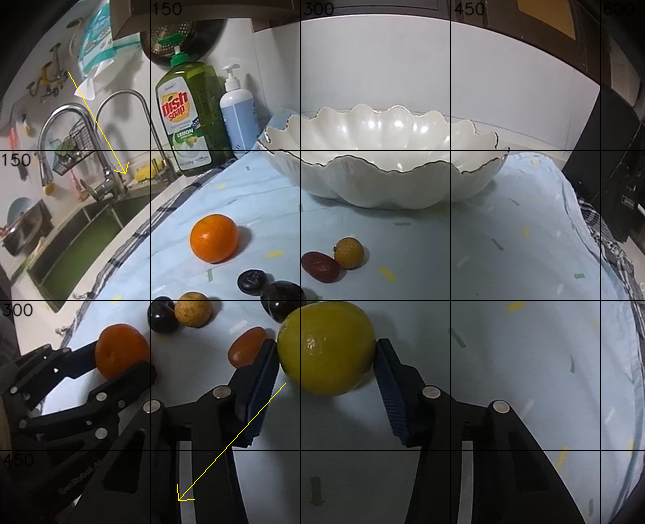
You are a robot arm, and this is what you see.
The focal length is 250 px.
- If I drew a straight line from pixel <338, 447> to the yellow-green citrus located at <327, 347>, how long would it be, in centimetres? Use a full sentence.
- The straight-line distance between pixel <338, 447> and the yellow-green citrus located at <327, 347> is 5.4 centimeters.
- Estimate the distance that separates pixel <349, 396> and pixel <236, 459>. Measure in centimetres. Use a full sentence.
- Between pixel <349, 396> and pixel <236, 459>, the distance is 7.0 centimeters.
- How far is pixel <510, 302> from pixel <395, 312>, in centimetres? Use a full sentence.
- The vector from pixel <510, 302> to pixel <395, 312> has a length of 8.8 centimeters.
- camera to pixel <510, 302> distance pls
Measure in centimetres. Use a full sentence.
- The estimated depth of pixel <510, 302> from the camera is 14.0 centimeters.
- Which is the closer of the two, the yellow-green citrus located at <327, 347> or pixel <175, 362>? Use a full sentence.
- Of the yellow-green citrus located at <327, 347> and pixel <175, 362>, nearest the camera position is the yellow-green citrus located at <327, 347>.
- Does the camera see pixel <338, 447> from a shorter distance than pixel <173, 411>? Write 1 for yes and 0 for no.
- 0
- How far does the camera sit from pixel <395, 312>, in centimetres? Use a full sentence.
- The estimated depth of pixel <395, 312> from the camera is 15.1 centimeters.
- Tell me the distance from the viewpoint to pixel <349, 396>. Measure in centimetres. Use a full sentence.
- In camera coordinates, pixel <349, 396> has a depth of 11.8 centimeters.
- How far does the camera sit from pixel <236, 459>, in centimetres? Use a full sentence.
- From where the picture was taken, pixel <236, 459> is about 9.7 centimeters away.
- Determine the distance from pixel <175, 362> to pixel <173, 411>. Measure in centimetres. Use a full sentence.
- The segment joining pixel <175, 362> and pixel <173, 411> has a length of 9.0 centimeters.
